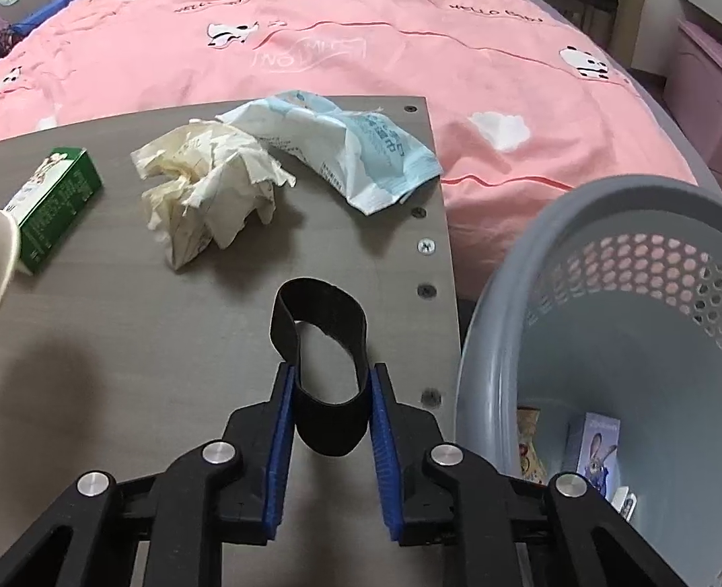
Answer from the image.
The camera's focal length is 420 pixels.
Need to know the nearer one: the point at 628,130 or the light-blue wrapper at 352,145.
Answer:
the light-blue wrapper at 352,145
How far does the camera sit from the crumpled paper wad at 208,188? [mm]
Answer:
149mm
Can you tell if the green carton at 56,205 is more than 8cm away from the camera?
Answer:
yes
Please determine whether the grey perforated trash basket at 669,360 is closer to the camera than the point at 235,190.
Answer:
no
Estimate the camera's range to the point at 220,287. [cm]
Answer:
17.7cm
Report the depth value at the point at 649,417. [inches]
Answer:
11.5in
